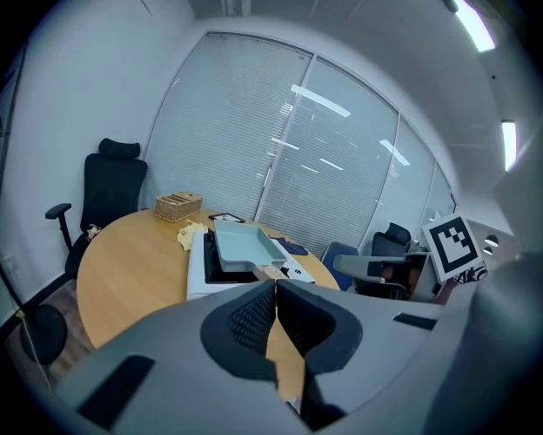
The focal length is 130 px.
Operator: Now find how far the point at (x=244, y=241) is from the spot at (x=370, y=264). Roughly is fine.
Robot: roughly 31cm
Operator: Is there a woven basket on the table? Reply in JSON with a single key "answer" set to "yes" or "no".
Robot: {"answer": "yes"}
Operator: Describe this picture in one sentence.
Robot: A wide-angle view over a gripper's black fingers shows a round wooden table holding a woven basket, a pale tray and other items, with office chairs and glass panels with blinds behind it.
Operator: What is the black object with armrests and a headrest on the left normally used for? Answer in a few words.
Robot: Sitting at a desk or table
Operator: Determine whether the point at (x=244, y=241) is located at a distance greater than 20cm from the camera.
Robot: yes
